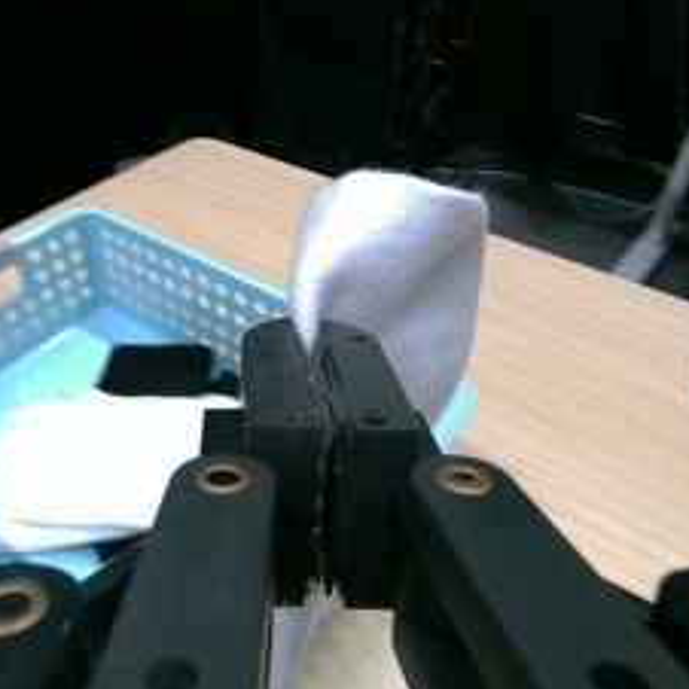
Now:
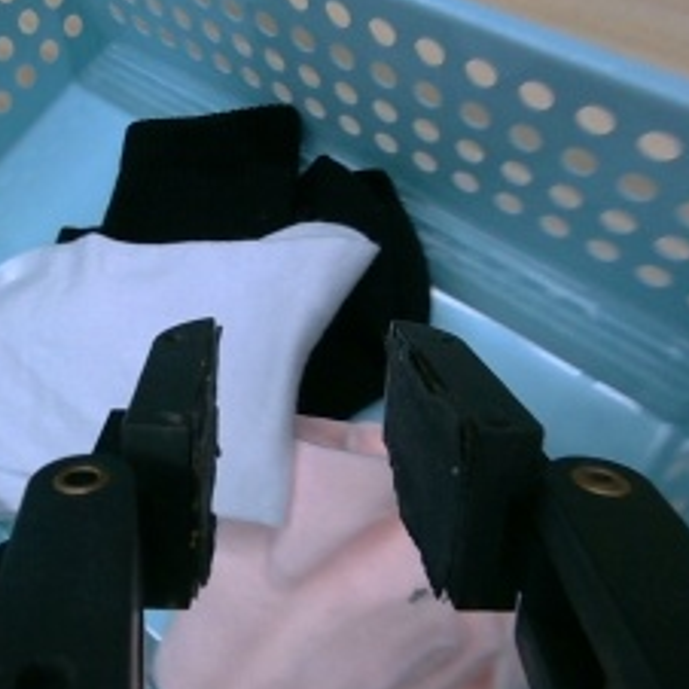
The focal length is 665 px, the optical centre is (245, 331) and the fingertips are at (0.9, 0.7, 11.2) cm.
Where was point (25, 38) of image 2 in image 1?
[60, 292]
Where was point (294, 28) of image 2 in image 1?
[217, 305]
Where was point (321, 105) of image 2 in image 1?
[225, 347]
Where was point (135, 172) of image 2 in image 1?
[115, 366]
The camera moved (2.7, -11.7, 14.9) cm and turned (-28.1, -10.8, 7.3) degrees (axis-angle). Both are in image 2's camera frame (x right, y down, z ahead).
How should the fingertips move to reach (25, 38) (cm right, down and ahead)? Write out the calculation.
Same point in image 1: (60, 292)
Lens distortion: small
Corrected for the turn = (60, 292) rotated by (28.1, 10.8, -7.3) degrees = (147, -46)
Disparity in x = 147 − 25 = 122 px
Pixels from centre = 147 − 245 = -98 px
Depth = (focal length × move right − pixels from centre × move ahead) ÷ disparity = (665 × 2.7 − (-98) × 14.9) ÷ 122 = (1795.5 − (-1460.2)) ÷ 122 = 3255.7 ÷ 122 = 26.7 cm
Right of the camera ≈ -8.9 cm
Down from the camera ≈ -11.9 cm
From the fingertips = (right, down, depth) − fingertips = (-8.9, -11.9, 26.7) − (0.9, 0.7, 11.2) = (-9.8, -12.6, 15.5) cm
Would closing now pinch that exact spot? no
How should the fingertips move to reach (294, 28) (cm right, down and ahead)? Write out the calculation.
Same point in image 1: (217, 305)
Lens distortion: small
Corrected for the turn = (217, 305) rotated by (28.1, 10.8, -7.3) degrees = (324, -65)
Disparity in y = -65 − 28 = -93 px
Pixels from centre = -65 − 331 = -396 px
Depth = (focal length × move down − pixels from centre × move ahead) ÷ disparity = (665 × (-11.7) − (-396) × 14.9) ÷ (-93) = (-7780.5 − (-5900.4)) ÷ (-93) = -1880.1 ÷ (-93) = 20.2 cm
Right of the camera = (x − centre x) × depth ÷ focal length = (294 − 245) × 20.2 ÷ 665 = 1.5 cm
Down from the camera = (y − centre y) × depth ÷ focal length = (28 − 331) × 20.2 ÷ 665 = -9.2 cm
From the fingertips = (right, down, depth) − fingertips = (1.5, -9.2, 20.2) − (0.9, 0.7, 11.2) = (0.6, -9.9, 9.0) cm
Would closing now pinch that exact spot? no
